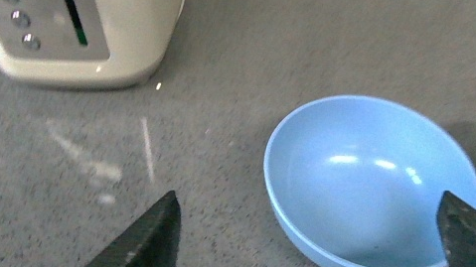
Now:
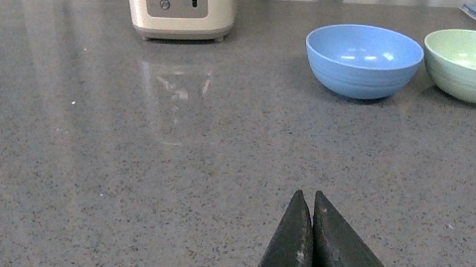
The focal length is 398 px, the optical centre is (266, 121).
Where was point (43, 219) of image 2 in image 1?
out of view
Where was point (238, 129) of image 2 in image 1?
out of view
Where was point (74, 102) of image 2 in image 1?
out of view
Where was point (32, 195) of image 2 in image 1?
out of view
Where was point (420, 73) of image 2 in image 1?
hidden
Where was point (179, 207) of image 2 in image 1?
out of view
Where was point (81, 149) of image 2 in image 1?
out of view
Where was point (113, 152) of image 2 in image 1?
out of view
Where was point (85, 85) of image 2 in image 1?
out of view
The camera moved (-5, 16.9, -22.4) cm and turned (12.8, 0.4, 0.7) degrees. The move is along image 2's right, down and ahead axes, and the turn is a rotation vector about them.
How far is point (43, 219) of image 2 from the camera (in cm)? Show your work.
Same point in image 1: out of view, so can't triangulate
Depth ~ 28.7 cm
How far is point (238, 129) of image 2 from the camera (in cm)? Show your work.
Same point in image 1: out of view, so can't triangulate
Depth ~ 39.8 cm
